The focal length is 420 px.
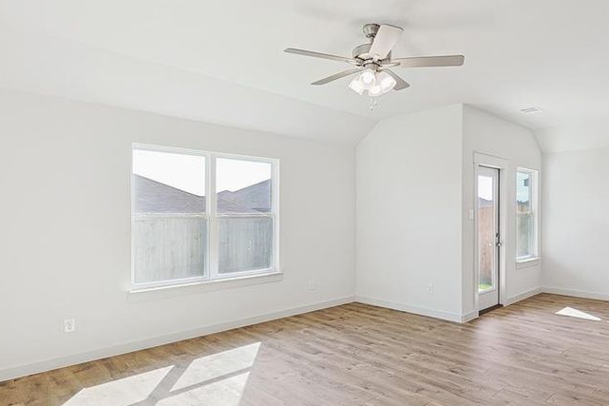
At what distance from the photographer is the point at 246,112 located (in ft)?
16.6

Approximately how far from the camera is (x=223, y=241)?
529 centimetres

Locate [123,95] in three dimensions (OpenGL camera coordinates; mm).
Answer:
(-1730, 1032, -4292)

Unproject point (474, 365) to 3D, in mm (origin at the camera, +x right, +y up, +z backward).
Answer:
(1568, -1496, -3699)

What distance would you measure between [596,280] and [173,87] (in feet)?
22.5

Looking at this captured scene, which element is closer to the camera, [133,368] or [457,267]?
[133,368]

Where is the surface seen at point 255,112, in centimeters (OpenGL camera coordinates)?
(-56, 106, -510)

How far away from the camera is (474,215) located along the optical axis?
5.36m

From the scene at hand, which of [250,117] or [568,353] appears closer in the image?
[568,353]

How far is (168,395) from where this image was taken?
132 inches

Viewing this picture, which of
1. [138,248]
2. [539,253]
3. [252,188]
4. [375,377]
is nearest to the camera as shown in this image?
[375,377]

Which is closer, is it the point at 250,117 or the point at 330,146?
the point at 250,117

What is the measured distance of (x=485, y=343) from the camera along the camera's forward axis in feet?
14.1

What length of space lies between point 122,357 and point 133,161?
6.46 ft

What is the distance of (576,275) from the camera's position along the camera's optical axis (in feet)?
21.8

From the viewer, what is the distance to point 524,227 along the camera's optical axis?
22.5 ft

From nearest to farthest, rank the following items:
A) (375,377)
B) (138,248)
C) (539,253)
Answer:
1. (375,377)
2. (138,248)
3. (539,253)

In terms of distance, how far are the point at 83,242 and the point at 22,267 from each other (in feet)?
1.65

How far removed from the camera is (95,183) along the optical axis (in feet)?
14.1

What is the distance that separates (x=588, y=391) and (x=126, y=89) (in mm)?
4814

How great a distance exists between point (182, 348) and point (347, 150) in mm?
3615

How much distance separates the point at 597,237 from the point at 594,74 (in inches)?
146

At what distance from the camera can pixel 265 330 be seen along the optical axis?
5.09 metres
